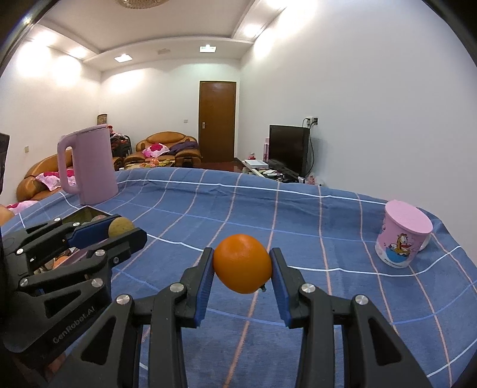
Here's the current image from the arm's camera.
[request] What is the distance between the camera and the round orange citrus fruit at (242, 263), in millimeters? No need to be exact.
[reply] About 101 mm.
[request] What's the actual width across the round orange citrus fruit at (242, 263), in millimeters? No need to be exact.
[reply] 33 mm
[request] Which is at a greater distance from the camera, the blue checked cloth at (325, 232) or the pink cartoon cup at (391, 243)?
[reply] I think the blue checked cloth.
